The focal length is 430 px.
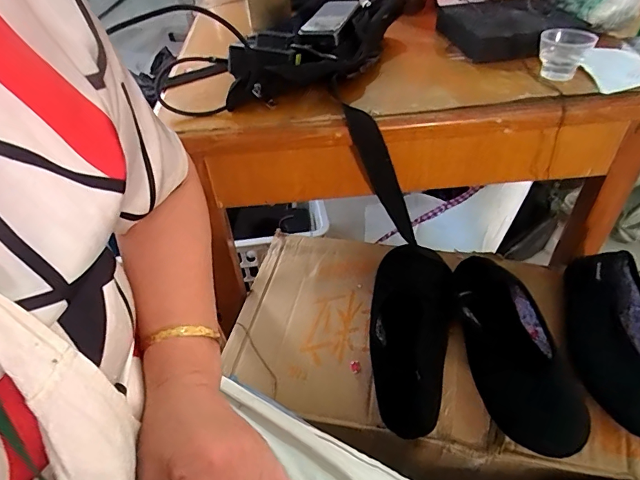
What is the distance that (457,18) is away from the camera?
600 millimetres

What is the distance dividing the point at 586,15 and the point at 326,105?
364 millimetres

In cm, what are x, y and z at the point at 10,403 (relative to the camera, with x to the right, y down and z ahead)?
(-13.0, 6.8, 18.0)

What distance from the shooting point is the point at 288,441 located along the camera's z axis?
13.91 inches

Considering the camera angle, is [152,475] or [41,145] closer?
[41,145]

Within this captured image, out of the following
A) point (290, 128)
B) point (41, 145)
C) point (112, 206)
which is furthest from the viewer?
point (290, 128)

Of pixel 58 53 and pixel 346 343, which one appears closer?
pixel 58 53

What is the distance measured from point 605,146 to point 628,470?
0.36 meters

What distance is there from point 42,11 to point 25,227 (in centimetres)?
9.9

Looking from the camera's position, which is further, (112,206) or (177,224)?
(177,224)

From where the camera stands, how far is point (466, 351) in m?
0.56

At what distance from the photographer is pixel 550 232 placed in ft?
3.27

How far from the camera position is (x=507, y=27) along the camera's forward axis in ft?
1.75

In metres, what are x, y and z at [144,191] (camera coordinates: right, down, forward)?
(-0.132, -0.037, 0.324)

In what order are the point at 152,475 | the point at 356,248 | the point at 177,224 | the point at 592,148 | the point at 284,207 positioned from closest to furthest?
the point at 152,475
the point at 177,224
the point at 592,148
the point at 356,248
the point at 284,207

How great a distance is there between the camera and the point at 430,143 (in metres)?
0.49

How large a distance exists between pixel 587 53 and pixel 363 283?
1.306 ft

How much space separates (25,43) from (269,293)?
0.51m

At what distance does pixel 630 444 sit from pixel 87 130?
599 mm

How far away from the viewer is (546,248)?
1018 millimetres

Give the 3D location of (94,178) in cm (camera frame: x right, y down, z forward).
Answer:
(-11.5, -3.1, 21.9)

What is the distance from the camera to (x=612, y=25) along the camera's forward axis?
1.832 feet

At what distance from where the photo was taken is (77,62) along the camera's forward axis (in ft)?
0.68
